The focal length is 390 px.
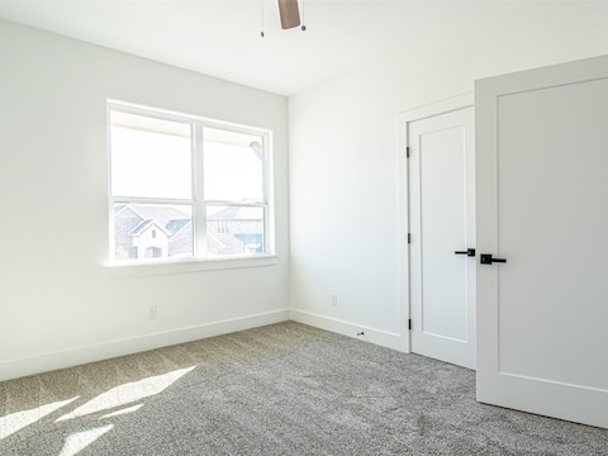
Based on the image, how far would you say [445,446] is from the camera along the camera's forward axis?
6.75 feet

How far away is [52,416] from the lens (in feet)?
7.88

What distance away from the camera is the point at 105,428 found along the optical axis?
7.38 ft

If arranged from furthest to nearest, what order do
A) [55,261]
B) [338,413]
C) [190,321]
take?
[190,321], [55,261], [338,413]

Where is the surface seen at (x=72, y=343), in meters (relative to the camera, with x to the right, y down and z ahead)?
(-1.99, 0.99, 3.28)

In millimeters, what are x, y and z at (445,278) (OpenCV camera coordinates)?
(1216, 432, 3365)

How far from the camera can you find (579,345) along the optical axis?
2.30m

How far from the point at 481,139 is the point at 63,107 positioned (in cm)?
331

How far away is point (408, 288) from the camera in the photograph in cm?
361

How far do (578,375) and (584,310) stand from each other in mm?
383

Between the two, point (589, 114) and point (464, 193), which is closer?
point (589, 114)

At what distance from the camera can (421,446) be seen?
6.76ft

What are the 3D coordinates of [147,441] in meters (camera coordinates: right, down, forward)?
(-0.87, 1.18, 2.12)

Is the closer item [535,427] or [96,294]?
[535,427]

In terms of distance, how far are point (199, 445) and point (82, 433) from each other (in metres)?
0.71

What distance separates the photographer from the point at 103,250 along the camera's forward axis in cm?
346

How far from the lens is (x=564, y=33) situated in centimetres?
266

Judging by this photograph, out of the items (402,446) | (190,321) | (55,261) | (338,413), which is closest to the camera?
(402,446)

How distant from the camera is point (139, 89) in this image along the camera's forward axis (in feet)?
12.0

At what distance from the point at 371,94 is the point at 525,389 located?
283cm

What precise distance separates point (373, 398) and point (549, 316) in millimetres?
1225

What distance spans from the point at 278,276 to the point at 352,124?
79.4 inches

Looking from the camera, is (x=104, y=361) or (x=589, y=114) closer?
(x=589, y=114)
